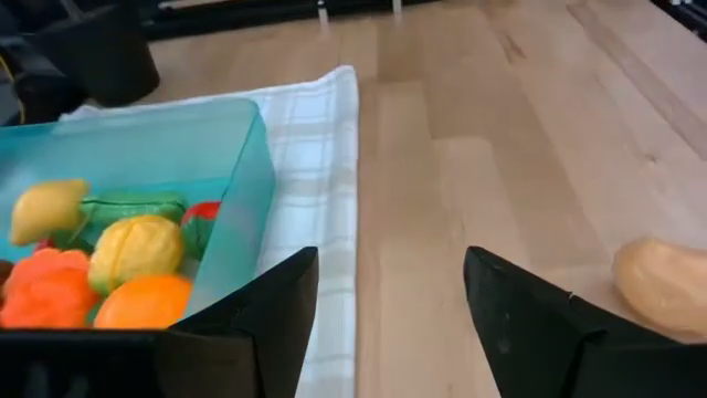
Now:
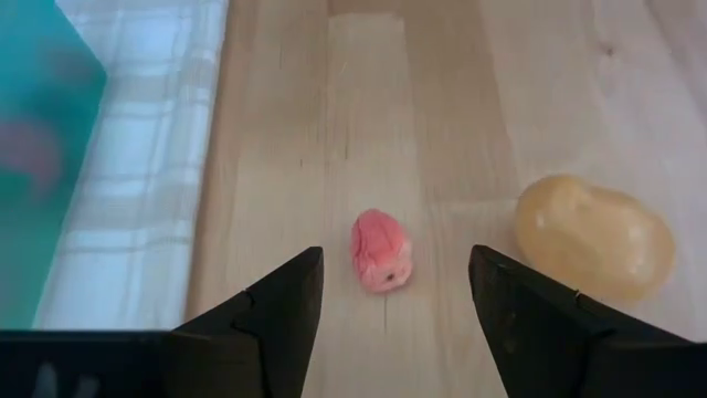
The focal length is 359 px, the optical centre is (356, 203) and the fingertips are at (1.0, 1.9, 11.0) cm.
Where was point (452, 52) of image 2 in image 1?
[530, 162]
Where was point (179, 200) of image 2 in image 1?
[343, 262]
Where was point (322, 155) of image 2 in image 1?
[444, 235]
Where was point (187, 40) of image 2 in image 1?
[331, 155]
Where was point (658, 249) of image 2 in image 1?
out of view
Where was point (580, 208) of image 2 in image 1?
[668, 258]
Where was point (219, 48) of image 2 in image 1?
[356, 160]
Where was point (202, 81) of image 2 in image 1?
[348, 180]
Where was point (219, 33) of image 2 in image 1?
[355, 150]
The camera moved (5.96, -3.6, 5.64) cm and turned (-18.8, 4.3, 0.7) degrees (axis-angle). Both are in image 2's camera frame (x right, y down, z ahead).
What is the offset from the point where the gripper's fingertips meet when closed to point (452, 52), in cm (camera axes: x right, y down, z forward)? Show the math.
Same point in image 1: (530, 162)
Lens distortion: small
Corrected for the turn = (530, 162) rotated by (18.8, -4.3, -0.7) degrees = (511, 35)
Parallax in x = 511 - 452 = 59 px
Pixels from centre = 511 - 356 = 155 px
Depth = (focal length · move right - pixels from centre · move ahead) / parallax = (359 · 5.96 - 155 · 5.64) / 59 = (2139.64 - 874.2) / 59 = 1265.44 / 59 = 21.4 cm
Right of the camera = (x - centre x) · depth / focal length = (452 - 356) · 21.4 / 359 = 5.7 cm
Down from the camera = (y - centre y) · depth / focal length = (52 - 203) · 21.4 / 359 = -9.0 cm
From the fingertips = (right, down, depth) - fingertips = (5.7, -9.0, 21.4) - (1.0, 1.9, 11.0) = (4.7, -10.9, 10.4) cm
Between the fingers? no
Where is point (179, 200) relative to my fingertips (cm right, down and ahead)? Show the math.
Same point in image 1: (343, 262)
Lens distortion: small
Corrected for the turn = (343, 262) rotated by (18.8, -4.3, -0.7) degrees = (316, 143)
Parallax in x = 316 - 179 = 137 px
Pixels from centre = 316 - 356 = -40 px
Depth = (focal length · move right - pixels from centre · move ahead) / parallax = (359 · 5.96 - (-40) · 5.64) / 137 = (2139.64 - (-225.6)) / 137 = 2365.24 / 137 = 17.3 cm
Right of the camera = (x - centre x) · depth / focal length = (179 - 356) · 17.3 / 359 = -8.5 cm
Down from the camera = (y - centre y) · depth / focal length = (200 - 203) · 17.3 / 359 = -0.1 cm
From the fingertips = (right, down, depth) - fingertips = (-8.5, -0.1, 17.3) - (1.0, 1.9, 11.0) = (-9.5, -2.0, 6.3) cm
Between the fingers? no
